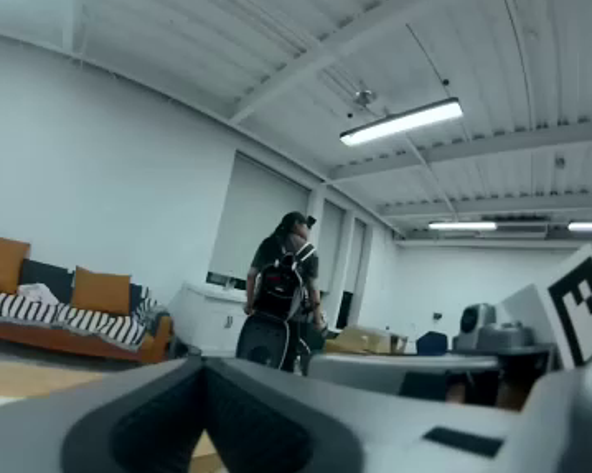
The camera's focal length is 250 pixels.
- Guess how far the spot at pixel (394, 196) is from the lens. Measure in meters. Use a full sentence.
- Looking through the camera, the spot at pixel (394, 196) is about 4.714m away.
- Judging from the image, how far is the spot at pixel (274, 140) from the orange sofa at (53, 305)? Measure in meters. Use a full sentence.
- The estimated distance from the orange sofa at (53, 305) to the spot at pixel (274, 140) is 3.025m.
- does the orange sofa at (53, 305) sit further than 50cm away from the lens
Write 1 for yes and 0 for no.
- 1
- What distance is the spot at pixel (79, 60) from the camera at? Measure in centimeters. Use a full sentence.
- The depth of the spot at pixel (79, 60) is 155.0cm.
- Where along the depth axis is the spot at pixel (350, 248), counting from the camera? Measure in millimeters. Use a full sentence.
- The distance between the lens and the spot at pixel (350, 248) is 4720mm.
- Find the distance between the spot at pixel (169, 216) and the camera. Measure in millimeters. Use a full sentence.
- Measured from the camera, the spot at pixel (169, 216) is 2289mm away.
